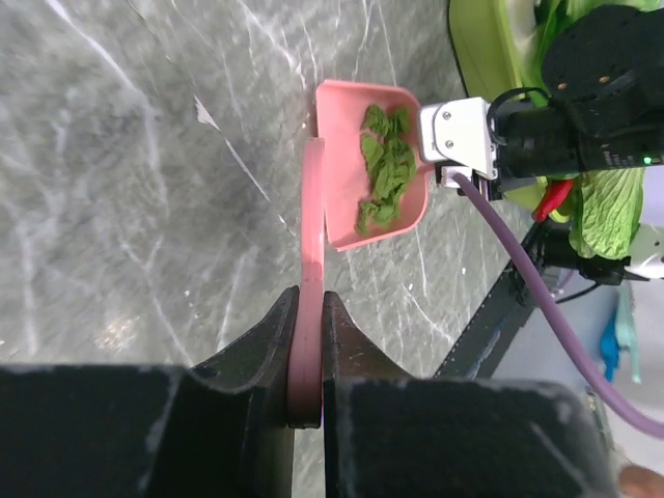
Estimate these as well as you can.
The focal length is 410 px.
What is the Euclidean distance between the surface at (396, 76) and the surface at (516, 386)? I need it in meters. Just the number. 0.435
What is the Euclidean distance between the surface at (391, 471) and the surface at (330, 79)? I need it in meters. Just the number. 0.380
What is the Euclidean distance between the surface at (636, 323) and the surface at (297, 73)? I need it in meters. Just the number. 1.104
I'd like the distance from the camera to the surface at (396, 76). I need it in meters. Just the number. 0.421
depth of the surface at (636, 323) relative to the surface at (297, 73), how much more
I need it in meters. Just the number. 0.674
